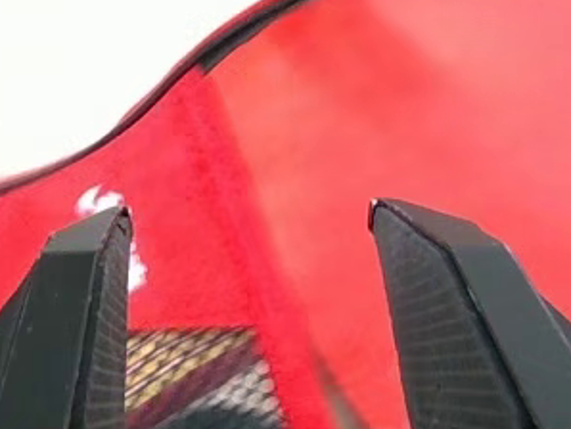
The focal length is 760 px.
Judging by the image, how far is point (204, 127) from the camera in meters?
0.233

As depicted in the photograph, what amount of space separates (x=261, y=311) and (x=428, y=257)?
12.7 cm

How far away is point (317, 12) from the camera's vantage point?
246mm

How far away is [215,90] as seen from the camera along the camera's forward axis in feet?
0.781

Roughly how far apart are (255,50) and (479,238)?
0.170 metres

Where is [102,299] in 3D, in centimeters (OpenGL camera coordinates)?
(-1.9, -0.9, -7.6)

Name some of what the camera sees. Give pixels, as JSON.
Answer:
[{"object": "case", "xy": [493, 127]}]

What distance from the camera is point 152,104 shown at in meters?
0.238

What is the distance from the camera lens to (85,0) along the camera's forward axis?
0.280 metres

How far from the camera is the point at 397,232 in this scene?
3.83 inches

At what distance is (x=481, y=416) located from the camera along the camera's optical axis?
0.239ft

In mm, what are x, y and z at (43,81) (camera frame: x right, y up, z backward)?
(-89, 49, -267)

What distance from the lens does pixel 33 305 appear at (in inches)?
2.83

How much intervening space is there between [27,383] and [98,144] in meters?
0.177
